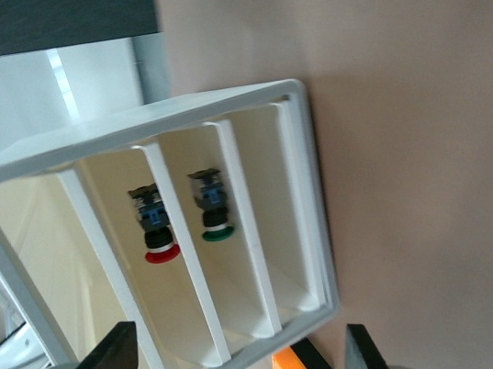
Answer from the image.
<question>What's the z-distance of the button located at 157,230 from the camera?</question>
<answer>36.7 cm</answer>
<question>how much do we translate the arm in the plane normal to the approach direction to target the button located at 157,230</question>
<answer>10.0 cm to the left, then 2.1 cm up</answer>
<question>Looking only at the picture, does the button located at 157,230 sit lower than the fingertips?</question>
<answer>no</answer>
